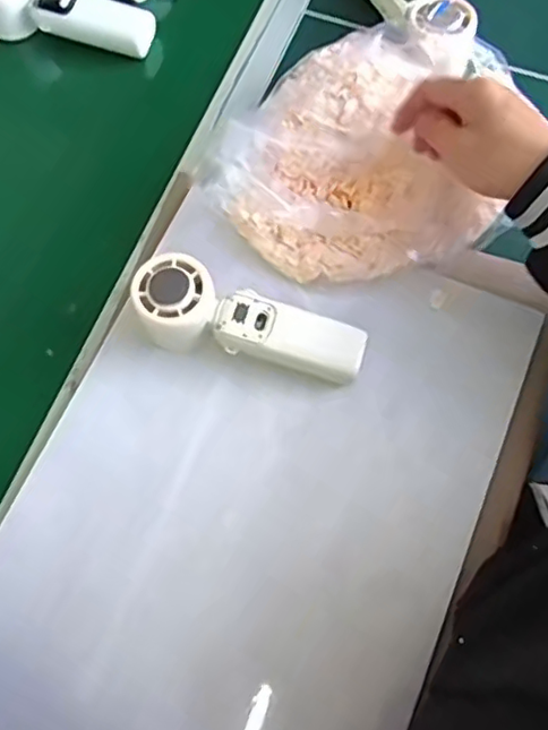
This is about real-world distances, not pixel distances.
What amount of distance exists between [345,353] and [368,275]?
70 mm

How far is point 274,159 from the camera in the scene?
52.1 centimetres

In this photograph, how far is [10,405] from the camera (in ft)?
1.681

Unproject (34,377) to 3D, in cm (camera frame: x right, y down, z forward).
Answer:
(-18.6, 1.0, 51.7)

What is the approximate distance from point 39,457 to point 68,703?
0.158 metres

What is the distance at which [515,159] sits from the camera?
42.9cm

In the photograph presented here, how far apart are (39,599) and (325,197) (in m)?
0.358

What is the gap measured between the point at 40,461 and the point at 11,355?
0.107m

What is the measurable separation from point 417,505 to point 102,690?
23.6 centimetres

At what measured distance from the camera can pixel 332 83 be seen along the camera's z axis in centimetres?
53.9

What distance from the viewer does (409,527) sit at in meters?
0.458

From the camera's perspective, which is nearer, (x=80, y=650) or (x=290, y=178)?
(x=80, y=650)

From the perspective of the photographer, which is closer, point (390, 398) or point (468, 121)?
point (468, 121)

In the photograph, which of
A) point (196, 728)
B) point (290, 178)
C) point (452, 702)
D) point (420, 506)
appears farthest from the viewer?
point (290, 178)

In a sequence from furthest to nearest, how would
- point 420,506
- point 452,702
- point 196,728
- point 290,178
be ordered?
point 290,178 > point 420,506 > point 196,728 > point 452,702

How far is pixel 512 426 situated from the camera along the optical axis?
1.608 feet

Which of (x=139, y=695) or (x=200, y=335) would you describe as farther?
(x=200, y=335)

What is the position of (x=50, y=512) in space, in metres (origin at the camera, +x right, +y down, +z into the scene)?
(-0.151, 0.100, 0.451)

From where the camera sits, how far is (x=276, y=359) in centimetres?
46.7

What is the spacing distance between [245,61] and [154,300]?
272mm

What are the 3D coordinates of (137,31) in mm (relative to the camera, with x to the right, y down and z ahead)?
(-122, -298, 592)

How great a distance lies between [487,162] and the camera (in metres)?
0.436

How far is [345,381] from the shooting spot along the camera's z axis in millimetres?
471
